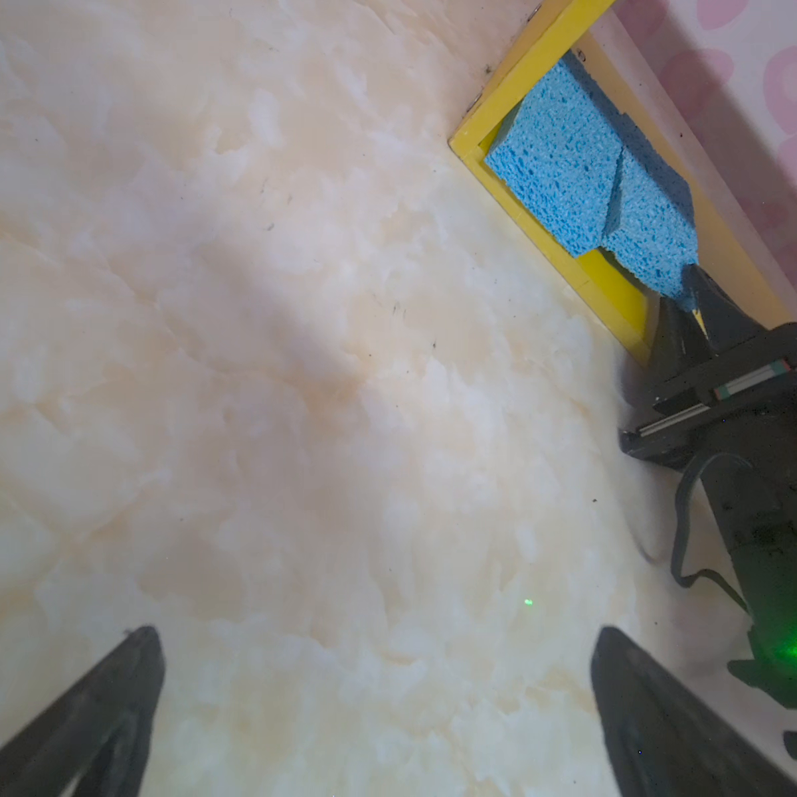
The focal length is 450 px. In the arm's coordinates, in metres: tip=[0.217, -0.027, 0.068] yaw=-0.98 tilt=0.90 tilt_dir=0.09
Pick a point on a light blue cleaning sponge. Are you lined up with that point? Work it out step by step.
Light blue cleaning sponge: pixel (555, 151)
Going straight down, the gripper lands at: (269, 616)
Error right in the image ≈ 0.138 m
Error up in the image ≈ 0.212 m
Image right, in the arm's axes = (cos(yaw), sin(yaw)) = (cos(-0.98), sin(-0.98)) = (0.557, -0.830)
Image up, in the arm's axes = (-sin(yaw), cos(yaw)) = (0.830, 0.557)
Move = error right · image right + error up · image up = 0.138 · (0.557, -0.830) + 0.212 · (0.830, 0.557) = (0.253, 0.004) m
Target = tip + move = (0.217, -0.027) + (0.253, 0.004) = (0.470, -0.023) m
Length of the move = √(0.253² + 0.004²) = 0.253 m
Lined up (within 0.02 m)? 0.253 ≥ 0.02, so no
